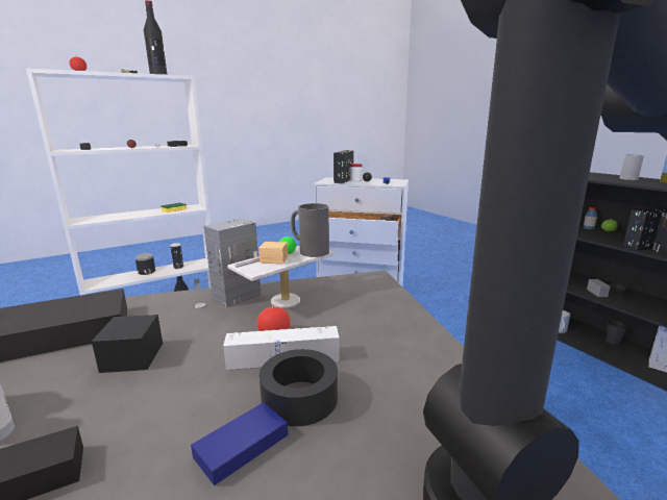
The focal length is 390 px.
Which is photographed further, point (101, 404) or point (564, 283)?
point (101, 404)

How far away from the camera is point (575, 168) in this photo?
0.265m

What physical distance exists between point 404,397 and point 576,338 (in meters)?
1.850

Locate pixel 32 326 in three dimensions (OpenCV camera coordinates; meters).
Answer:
(-0.537, 0.137, 0.691)

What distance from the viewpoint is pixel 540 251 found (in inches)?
11.16

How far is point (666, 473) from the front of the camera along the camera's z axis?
4.105 feet

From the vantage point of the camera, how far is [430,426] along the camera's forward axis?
40.5 cm

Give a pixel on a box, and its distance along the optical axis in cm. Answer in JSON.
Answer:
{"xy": [127, 344], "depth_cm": 63.2}

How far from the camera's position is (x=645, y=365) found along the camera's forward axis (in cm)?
178.3

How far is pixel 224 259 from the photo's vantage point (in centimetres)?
83.5

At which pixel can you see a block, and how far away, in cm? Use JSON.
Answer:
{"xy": [273, 252], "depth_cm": 81.4}

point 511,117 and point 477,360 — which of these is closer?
point 511,117

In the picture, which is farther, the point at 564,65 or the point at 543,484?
the point at 543,484

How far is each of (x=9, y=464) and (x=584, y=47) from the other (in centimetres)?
66.2

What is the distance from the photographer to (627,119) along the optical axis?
1.593 feet

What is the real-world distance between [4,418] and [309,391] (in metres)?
0.402

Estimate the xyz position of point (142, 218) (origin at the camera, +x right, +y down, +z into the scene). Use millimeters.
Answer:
(-925, -154, 1874)

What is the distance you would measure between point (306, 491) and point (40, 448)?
31.6 centimetres

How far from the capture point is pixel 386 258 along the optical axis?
2.199m
